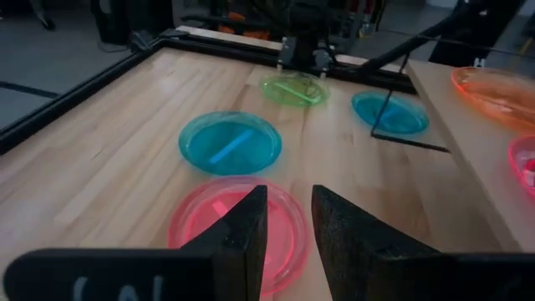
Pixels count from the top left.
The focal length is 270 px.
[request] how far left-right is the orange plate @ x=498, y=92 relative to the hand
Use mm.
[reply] right by 272 mm
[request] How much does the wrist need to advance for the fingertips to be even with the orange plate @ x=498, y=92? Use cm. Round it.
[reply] about 24 cm
